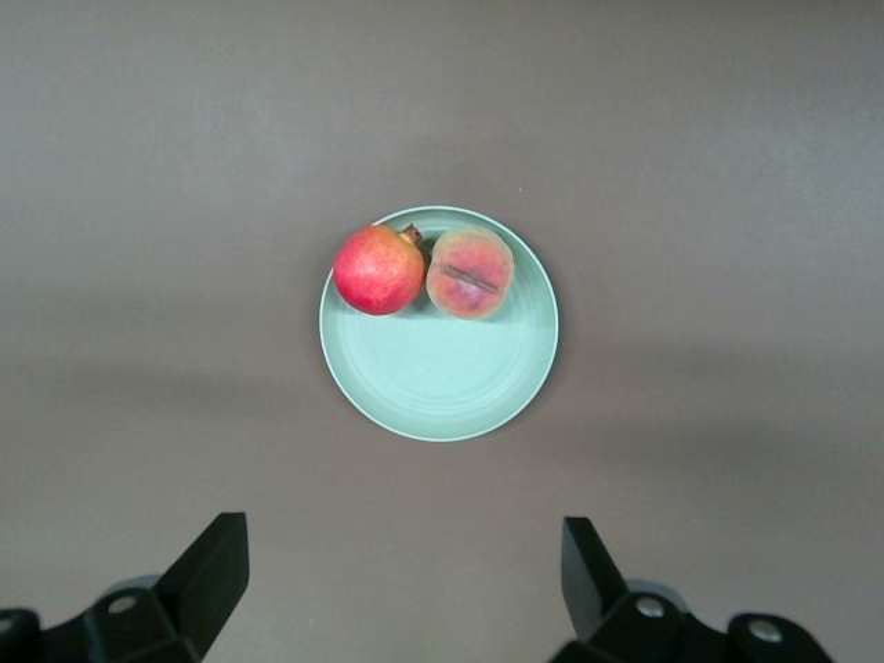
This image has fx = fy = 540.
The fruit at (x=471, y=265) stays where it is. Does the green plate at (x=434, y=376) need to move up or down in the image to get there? up
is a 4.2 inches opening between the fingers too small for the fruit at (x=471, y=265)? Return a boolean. false
